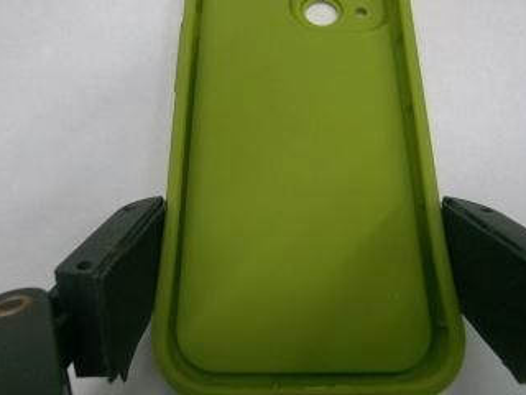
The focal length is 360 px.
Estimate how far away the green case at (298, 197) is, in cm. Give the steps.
Actual span ≈ 6.9 cm
Edges: (168, 197), (438, 197)
Span in pixels = 438 - 168 = 270 px
Distance = focal length * actual span / span in pixels = 360 * 6.9 / 270 = 9.2 cm
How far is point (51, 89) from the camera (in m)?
0.122
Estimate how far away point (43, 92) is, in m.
0.122
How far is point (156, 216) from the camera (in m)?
0.084
